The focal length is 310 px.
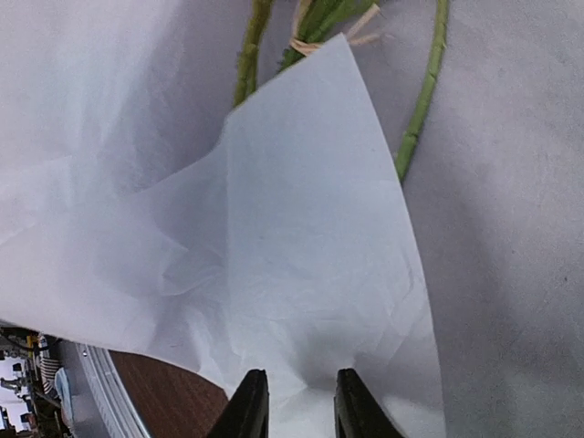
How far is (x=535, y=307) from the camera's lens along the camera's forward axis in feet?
0.249

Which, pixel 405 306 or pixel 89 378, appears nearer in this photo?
pixel 405 306

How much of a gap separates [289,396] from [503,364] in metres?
0.097

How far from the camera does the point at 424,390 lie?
9.5 cm

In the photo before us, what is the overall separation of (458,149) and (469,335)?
2.58 inches

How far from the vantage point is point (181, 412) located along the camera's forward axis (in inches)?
7.41

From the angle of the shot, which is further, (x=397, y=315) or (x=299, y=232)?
(x=299, y=232)

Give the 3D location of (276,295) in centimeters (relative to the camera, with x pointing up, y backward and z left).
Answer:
(-3.8, -14.8, 1.0)

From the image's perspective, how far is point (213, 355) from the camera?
0.170 meters

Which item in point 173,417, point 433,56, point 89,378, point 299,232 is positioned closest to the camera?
point 433,56

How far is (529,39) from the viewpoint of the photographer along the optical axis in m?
0.082

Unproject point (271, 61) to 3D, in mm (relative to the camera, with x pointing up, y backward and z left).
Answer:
(93, -169, 15)

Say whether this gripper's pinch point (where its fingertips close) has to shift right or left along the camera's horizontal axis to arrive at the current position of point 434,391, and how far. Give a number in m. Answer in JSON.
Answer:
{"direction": "right", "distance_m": 0.048}

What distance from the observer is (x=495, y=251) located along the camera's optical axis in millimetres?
88

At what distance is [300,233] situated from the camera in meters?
0.144

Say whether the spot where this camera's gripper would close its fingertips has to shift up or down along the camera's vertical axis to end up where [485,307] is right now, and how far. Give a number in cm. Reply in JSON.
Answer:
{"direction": "up", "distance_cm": 2.5}

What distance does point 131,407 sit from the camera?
9.76 inches

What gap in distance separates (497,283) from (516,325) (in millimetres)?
16

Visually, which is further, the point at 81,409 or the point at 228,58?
the point at 81,409

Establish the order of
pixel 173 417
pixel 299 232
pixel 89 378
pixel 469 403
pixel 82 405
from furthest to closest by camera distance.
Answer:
pixel 82 405
pixel 89 378
pixel 173 417
pixel 299 232
pixel 469 403

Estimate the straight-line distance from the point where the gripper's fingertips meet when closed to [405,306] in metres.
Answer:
0.046

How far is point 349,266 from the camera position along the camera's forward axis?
0.125 meters

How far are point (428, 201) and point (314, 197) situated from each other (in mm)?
54

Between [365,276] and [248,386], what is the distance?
0.063 m

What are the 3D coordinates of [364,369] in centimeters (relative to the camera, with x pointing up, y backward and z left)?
(-6.1, -11.2, -2.7)

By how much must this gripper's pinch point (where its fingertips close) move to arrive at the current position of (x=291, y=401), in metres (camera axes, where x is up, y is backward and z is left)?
(-0.034, -0.039, 0.004)

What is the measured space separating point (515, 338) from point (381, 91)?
0.109 metres
